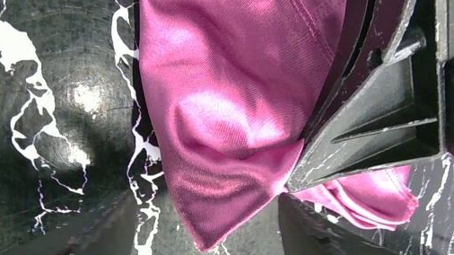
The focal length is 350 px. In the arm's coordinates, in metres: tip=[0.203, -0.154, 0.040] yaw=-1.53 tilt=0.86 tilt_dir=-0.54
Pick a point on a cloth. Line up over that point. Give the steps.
Cloth: at (243, 12)
Going straight down, the gripper lands at: (199, 195)
Offset right in the picture ~ 0.036 m
Offset up in the picture ~ 0.086 m
Picture right, in the arm's axes = (cos(yaw), sin(yaw)) = (cos(-1.53), sin(-1.53)) = (0.041, -0.999)
Picture up, in the arm's axes = (-sin(yaw), cos(yaw)) = (0.999, 0.041)
Move = offset right * picture right + offset up * picture up = 0.036 * (0.041, -0.999) + 0.086 * (0.999, 0.041) = (0.087, -0.032) m
New position = tip + move = (0.203, -0.154) + (0.087, -0.032) = (0.290, -0.186) m
Distance to move = sqrt(0.087**2 + (-0.032)**2) = 0.093 m
Lined up already (within 0.02 m)? 0.093 >= 0.02, so no
